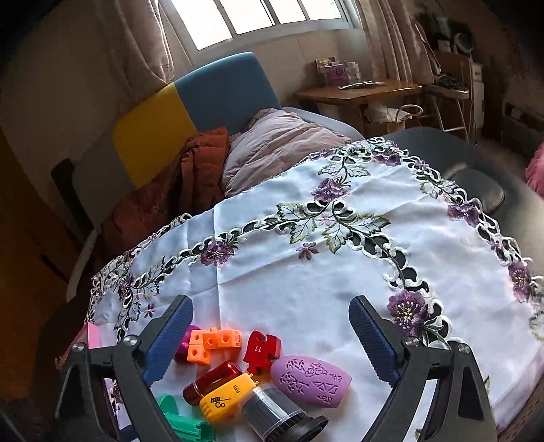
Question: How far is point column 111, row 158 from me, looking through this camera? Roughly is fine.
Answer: It's 27 inches away.

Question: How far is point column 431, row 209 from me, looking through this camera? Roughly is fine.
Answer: It's 9 inches away.

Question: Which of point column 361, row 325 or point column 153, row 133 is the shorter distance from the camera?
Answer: Going with point column 361, row 325.

